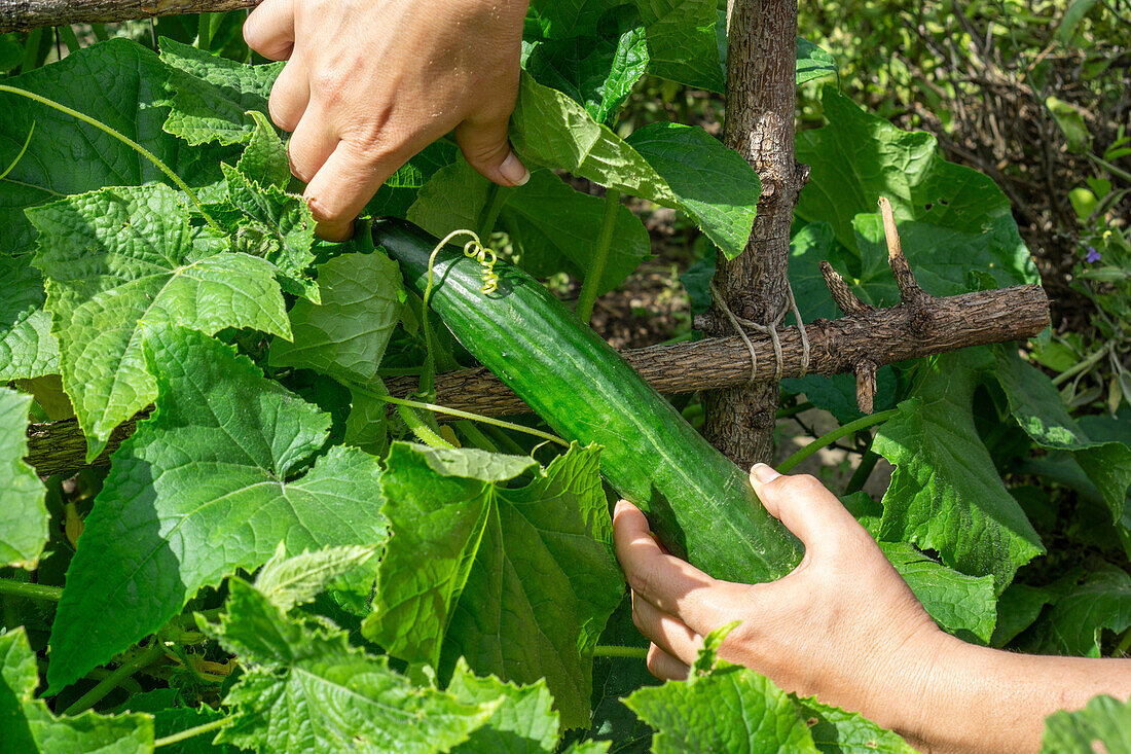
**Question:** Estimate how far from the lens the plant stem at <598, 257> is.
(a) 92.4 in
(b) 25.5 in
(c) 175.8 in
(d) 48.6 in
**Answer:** b

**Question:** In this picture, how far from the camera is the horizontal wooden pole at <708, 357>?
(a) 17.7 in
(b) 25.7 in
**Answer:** b

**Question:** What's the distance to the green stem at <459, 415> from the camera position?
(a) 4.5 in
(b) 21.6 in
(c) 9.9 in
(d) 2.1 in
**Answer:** b

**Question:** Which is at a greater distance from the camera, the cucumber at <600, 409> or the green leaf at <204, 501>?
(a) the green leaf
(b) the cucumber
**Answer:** b

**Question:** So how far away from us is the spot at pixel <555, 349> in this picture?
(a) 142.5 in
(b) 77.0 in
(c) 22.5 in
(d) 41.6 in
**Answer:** c

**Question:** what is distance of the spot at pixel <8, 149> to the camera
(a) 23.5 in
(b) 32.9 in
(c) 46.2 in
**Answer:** a

